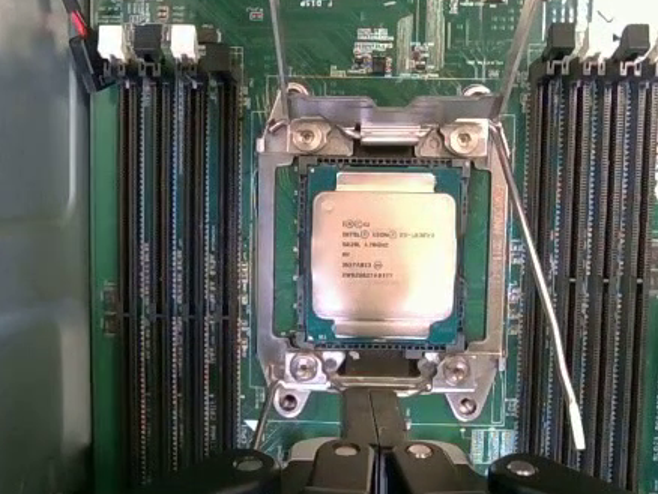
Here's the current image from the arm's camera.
* **camera depth of the cpu at (382,251) (centimeters):** 17.7
* **the motherboard at (355,30) distance from viewpoint (centimeters):** 18.0
* **viewer distance to the socket at (281,254) (centimeters):** 18.4
